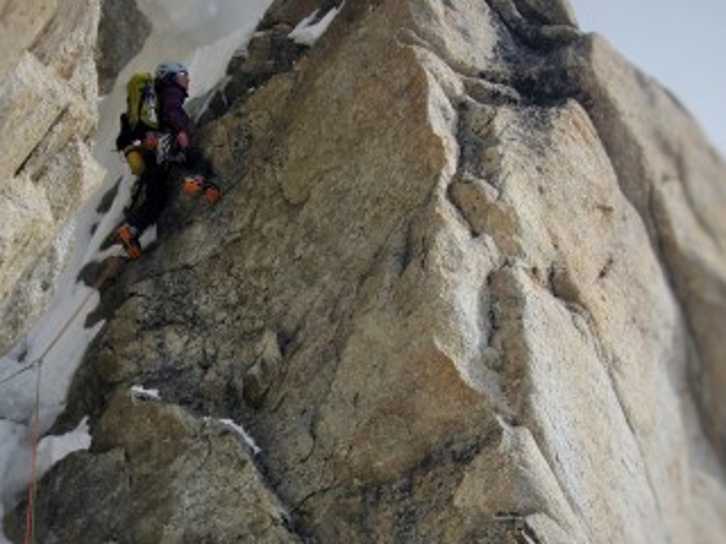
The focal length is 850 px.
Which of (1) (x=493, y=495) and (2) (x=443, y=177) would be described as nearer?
(1) (x=493, y=495)

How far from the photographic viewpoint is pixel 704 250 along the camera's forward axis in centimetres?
1619

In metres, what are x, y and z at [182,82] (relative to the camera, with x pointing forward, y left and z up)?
(14.38, 2.97, 3.12)

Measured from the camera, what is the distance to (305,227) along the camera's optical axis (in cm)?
1296

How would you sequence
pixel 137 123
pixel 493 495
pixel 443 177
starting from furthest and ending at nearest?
1. pixel 137 123
2. pixel 443 177
3. pixel 493 495

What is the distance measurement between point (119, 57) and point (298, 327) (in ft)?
30.3

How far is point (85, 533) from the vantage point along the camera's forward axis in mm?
10929

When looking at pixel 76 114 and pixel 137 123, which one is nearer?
pixel 76 114

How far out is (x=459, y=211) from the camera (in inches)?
474

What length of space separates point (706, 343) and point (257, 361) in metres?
8.93

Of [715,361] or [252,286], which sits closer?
[252,286]

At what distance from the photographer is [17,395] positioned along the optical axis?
13133mm

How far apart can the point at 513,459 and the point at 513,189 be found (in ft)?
13.6

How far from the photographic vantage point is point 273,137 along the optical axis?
1411 cm

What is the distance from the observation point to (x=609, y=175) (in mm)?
14461

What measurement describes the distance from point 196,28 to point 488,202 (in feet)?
27.4

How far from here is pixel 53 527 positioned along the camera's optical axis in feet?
36.6

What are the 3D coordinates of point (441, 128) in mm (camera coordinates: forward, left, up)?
(12558, -1159, 2096)

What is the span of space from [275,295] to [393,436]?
3.07 m

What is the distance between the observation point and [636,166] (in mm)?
15241

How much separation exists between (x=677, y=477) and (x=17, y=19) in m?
12.1

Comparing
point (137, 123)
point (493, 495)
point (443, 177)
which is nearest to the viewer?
point (493, 495)

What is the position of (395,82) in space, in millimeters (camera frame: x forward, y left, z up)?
(13079, -514, 2861)
